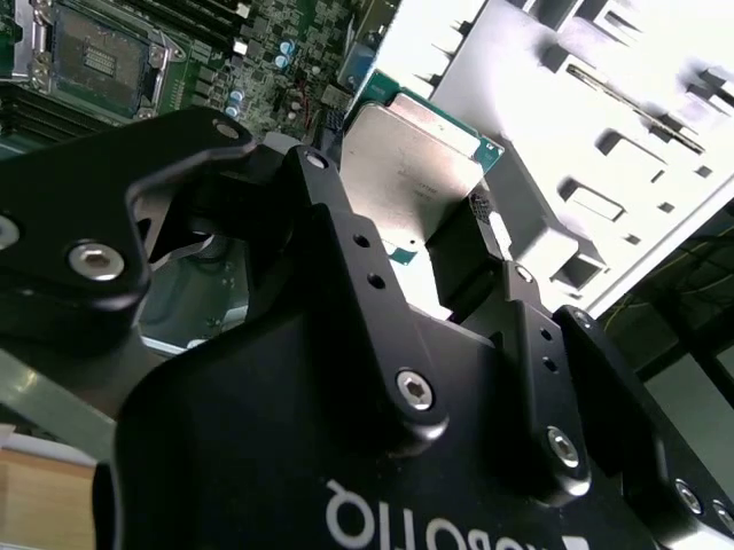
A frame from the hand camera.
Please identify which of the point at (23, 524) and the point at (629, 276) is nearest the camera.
point at (629, 276)
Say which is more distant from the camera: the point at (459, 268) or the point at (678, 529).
point at (459, 268)
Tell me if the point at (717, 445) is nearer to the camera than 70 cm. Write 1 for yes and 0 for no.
0
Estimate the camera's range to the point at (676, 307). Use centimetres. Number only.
160.1
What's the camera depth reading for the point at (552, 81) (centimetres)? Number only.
33.7
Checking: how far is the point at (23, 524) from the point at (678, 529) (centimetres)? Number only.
137.5
